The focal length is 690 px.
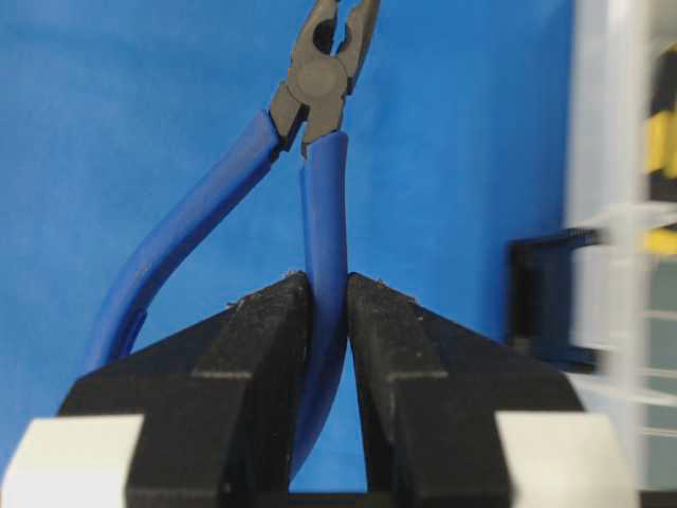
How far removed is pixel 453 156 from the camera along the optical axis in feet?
0.985

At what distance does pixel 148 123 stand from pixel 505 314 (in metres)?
0.179

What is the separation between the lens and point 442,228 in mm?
296

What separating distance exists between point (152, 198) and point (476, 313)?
0.150 m

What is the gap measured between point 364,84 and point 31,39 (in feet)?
0.507

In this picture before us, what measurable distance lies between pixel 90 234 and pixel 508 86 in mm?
195

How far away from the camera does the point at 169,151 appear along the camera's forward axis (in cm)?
30.9

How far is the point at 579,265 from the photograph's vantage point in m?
0.237

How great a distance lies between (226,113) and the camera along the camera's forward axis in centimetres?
30.8

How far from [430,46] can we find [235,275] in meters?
0.132

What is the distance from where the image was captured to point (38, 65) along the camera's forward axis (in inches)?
12.34

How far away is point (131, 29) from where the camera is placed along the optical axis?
0.312 meters

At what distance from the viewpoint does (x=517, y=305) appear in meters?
0.282

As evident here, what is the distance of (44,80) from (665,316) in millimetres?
290

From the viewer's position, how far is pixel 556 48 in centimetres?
30.0

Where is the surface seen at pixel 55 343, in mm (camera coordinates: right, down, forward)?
(-122, 35, 301)

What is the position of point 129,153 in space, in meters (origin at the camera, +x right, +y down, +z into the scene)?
(-0.092, -0.050, 0.309)

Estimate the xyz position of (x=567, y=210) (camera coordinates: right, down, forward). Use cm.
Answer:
(10.0, -2.3, 29.3)
